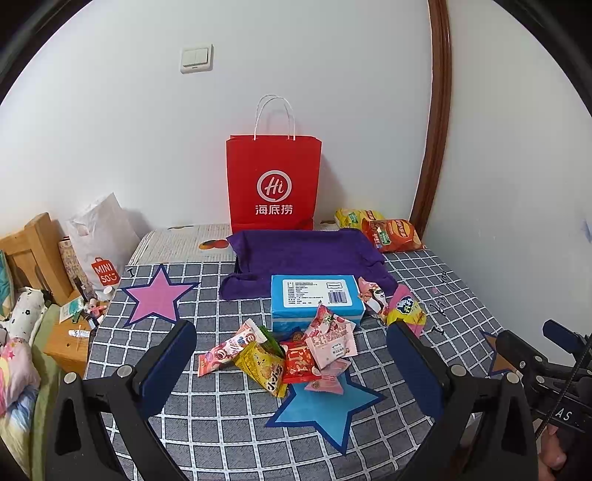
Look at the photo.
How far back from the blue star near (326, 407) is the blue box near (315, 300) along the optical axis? 4.1 inches, approximately.
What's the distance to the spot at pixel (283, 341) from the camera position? The depth is 13.5 inches.
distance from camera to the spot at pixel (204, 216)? Maybe 26.3 inches.
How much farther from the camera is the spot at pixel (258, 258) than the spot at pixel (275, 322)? About 7.1 inches.
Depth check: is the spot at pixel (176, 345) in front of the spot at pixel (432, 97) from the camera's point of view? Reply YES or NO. YES
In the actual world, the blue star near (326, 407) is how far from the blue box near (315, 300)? About 6.8 inches apart.
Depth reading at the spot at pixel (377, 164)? Looks like 27.0 inches.
